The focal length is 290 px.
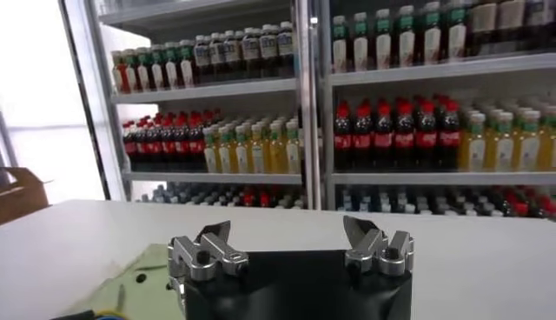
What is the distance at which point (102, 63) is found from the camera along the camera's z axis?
1666mm

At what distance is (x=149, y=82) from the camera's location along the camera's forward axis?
45.47 inches

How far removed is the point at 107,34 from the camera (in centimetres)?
166.6

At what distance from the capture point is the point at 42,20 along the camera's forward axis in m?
1.962

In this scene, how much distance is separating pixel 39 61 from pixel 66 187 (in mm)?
966

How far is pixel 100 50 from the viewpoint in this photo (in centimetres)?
164.8

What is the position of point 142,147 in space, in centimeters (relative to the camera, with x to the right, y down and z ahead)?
(-60.2, -6.1, 122.7)

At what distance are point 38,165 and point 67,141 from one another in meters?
0.426

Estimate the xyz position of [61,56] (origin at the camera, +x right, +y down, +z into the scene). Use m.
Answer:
(-1.555, -0.738, 1.994)

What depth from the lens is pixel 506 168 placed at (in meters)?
0.875

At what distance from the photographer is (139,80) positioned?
1170 mm

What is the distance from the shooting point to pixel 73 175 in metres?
2.232

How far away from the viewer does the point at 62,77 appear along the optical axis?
2036 millimetres

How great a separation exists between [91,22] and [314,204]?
1684 millimetres

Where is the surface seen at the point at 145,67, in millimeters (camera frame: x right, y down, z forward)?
(-541, -375, 1129)
